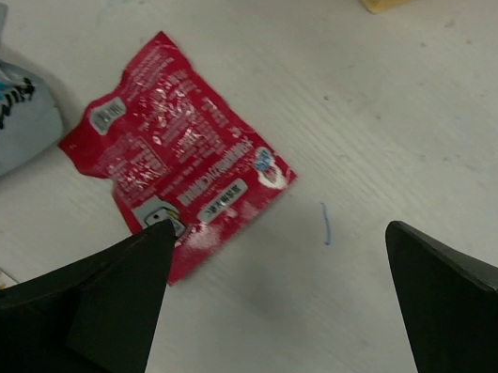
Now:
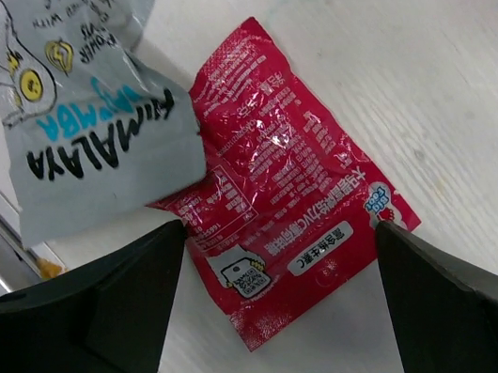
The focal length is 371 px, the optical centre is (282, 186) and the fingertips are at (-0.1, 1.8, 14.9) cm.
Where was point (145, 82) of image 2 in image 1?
[7, 74]
